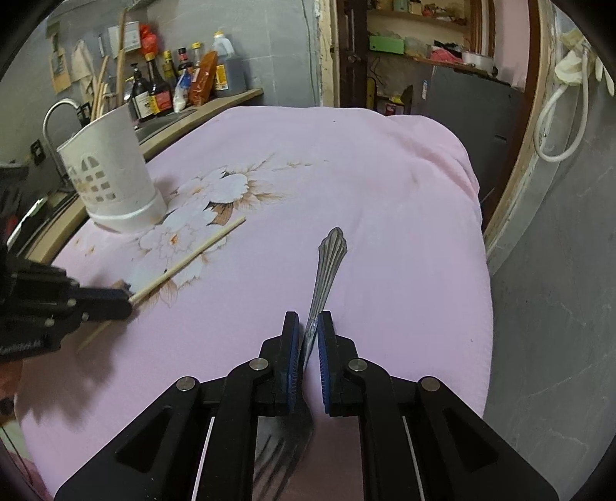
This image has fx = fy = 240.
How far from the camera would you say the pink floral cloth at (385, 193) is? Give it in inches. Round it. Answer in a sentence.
The range from the camera to the pink floral cloth at (385, 193) is 8 inches.

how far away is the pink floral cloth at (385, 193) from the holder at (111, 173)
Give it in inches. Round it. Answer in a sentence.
The straight-line distance between the holder at (111, 173) and the pink floral cloth at (385, 193) is 10 inches.

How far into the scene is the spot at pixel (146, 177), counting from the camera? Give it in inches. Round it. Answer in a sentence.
Relative to the camera, the spot at pixel (146, 177) sits at a depth of 8 inches.

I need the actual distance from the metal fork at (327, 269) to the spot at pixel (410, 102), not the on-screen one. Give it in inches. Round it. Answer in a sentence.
The spot at pixel (410, 102) lies at a distance from the metal fork at (327, 269) of about 61 inches.

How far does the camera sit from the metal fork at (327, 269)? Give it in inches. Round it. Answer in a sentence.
From where the picture was taken, the metal fork at (327, 269) is about 6 inches away.

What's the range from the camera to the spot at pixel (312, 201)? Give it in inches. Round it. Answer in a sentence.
The spot at pixel (312, 201) sits 8 inches from the camera.

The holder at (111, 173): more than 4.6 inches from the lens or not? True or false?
True

